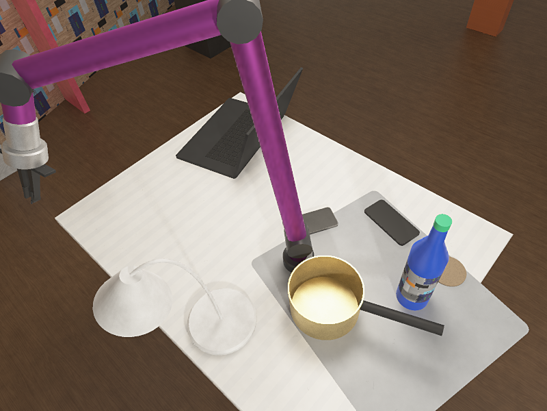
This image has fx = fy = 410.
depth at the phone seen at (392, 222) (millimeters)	1130
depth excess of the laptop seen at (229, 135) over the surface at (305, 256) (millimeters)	390
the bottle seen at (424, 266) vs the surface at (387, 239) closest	bottle seen at (424, 266)
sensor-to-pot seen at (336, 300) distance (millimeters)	1000
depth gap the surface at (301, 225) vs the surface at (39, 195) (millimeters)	140
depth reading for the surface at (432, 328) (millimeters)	823
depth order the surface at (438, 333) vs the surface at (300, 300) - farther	surface at (300, 300)
